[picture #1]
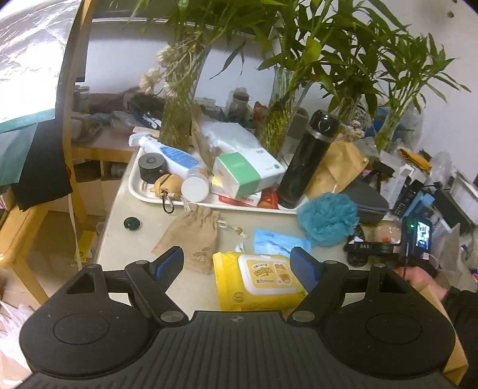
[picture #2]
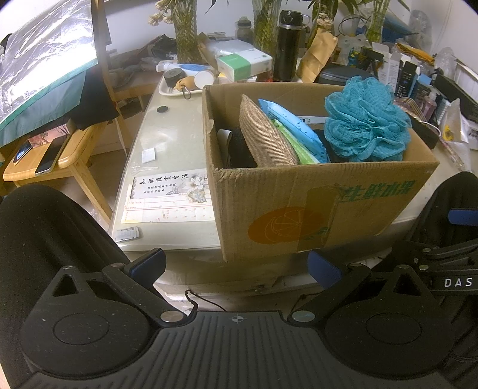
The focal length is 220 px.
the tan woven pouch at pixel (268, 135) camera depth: 18.5 cm
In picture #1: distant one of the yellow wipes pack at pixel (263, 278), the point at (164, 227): the point at (164, 227)
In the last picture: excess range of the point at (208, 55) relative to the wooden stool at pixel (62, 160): 12.6 cm
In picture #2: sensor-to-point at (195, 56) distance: 60.6 cm
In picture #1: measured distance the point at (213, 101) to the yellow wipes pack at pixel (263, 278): 83.1 cm
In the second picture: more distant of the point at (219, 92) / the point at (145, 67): the point at (145, 67)
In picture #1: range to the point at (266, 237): 41.9 cm
